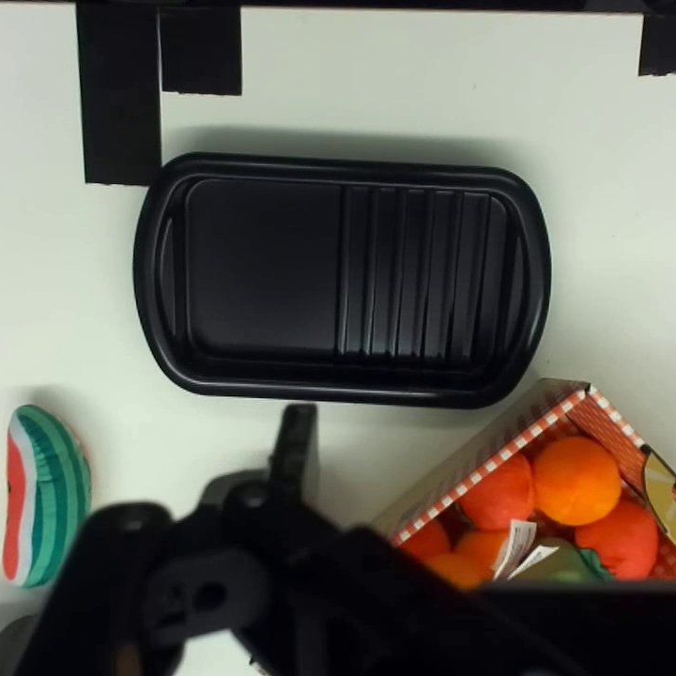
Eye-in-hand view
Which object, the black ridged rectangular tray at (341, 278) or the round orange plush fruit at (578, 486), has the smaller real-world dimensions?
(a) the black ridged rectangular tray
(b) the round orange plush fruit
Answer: (b) the round orange plush fruit
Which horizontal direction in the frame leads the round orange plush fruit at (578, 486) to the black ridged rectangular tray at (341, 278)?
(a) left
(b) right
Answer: (a) left
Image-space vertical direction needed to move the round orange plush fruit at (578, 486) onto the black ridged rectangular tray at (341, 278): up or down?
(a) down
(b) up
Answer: (b) up
